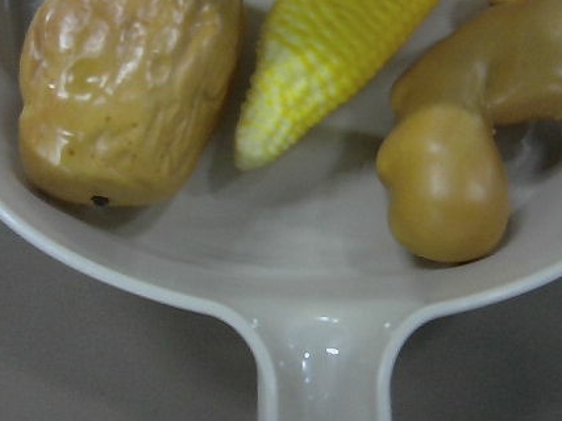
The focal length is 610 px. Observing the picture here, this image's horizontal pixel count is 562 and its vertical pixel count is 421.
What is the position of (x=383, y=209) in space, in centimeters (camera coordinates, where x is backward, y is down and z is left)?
(-20.3, 0.0, -3.4)

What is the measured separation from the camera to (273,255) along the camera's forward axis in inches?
7.81

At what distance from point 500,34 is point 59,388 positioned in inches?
6.98

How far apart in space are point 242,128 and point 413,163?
53mm

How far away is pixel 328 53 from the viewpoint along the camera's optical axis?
18.3 cm

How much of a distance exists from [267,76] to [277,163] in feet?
0.107

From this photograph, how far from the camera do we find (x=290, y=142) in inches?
7.47

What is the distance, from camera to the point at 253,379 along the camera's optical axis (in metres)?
0.198

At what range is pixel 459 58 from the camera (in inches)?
7.37

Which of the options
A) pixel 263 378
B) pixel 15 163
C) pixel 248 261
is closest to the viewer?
pixel 263 378

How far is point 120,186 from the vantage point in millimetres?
171

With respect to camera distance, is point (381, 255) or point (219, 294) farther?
point (381, 255)

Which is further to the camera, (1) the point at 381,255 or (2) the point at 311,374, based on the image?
(1) the point at 381,255

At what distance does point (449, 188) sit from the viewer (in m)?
0.175

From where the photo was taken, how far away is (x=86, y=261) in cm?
15.2

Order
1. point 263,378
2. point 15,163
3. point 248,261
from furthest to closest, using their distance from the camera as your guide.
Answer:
point 248,261, point 15,163, point 263,378

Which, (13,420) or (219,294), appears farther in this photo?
(13,420)

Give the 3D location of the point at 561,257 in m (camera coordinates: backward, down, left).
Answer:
(-0.170, 0.013, -0.077)

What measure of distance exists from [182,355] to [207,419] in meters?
0.021

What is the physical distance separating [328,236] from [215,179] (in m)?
0.042

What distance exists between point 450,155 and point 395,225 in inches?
1.05

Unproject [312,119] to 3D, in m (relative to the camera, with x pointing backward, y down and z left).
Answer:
(-0.189, -0.028, -0.010)

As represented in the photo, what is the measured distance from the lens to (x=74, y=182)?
0.549 ft
